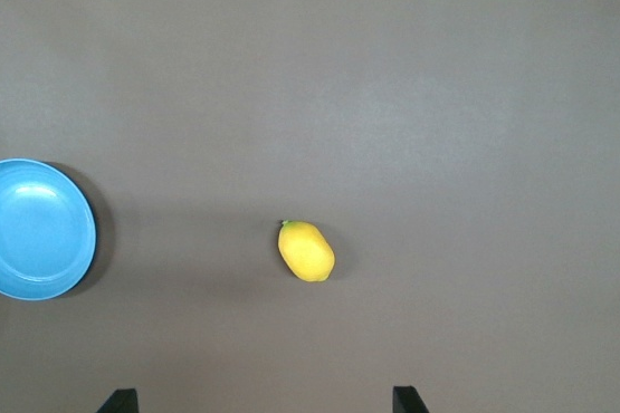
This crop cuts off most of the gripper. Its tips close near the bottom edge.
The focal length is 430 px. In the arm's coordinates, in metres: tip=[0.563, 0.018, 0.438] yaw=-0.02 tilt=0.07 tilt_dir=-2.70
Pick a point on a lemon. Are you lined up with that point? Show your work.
Lemon: at (306, 251)
Spot straight below the gripper: (304, 237)
Gap right in the picture ~ 0.003 m
Gap up in the picture ~ -0.017 m
Picture right, in the arm's axes = (cos(yaw), sin(yaw)) = (cos(-0.02), sin(-0.02)) = (1.000, -0.020)
Picture up, in the arm's axes = (-sin(yaw), cos(yaw)) = (0.020, 1.000)
Move = gap right * picture right + gap up * picture up = 0.003 * (1.000, -0.020) + (-0.017) * (0.020, 1.000) = (0.003, -0.017) m
Goal = tip + move = (0.563, 0.018) + (0.003, -0.017) = (0.566, 0.001) m
Length of the move = sqrt(0.003**2 + (-0.017)**2) = 0.017 m
Lined up (within 0.02 m)? 0.017 < 0.02, so yes
